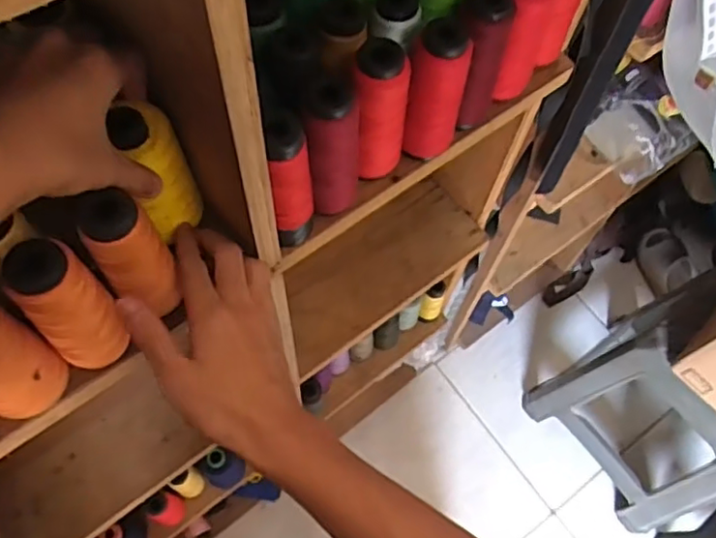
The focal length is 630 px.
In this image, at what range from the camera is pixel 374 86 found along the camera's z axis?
1.314ft

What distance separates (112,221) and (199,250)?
90 mm

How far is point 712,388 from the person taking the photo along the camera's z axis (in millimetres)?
906

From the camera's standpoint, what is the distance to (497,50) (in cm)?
45.0

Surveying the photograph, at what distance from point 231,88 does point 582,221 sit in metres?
1.069

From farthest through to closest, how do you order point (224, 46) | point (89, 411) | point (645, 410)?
point (645, 410) > point (89, 411) > point (224, 46)

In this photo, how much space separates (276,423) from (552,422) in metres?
1.153

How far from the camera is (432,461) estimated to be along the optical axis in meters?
1.392

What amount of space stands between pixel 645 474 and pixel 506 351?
39.8cm

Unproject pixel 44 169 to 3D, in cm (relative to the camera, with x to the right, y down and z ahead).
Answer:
(-13.9, -4.4, 27.9)

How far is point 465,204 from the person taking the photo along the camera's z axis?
32.92 inches

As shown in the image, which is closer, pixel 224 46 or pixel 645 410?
pixel 224 46

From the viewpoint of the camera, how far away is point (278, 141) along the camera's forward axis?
1.179 feet

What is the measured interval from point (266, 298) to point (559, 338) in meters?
1.211

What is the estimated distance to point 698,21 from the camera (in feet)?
1.878

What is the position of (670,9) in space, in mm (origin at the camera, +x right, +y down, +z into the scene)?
(291, -242, 585)

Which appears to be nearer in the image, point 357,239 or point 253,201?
point 253,201

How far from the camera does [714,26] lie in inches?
22.54

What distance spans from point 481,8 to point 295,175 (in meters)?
0.169

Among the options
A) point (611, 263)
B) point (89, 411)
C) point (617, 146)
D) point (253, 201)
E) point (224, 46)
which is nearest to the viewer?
point (224, 46)

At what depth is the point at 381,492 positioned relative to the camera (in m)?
0.347

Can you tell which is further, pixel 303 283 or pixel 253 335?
pixel 303 283

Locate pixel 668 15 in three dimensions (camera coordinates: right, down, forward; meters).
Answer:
(0.291, -0.237, 0.589)
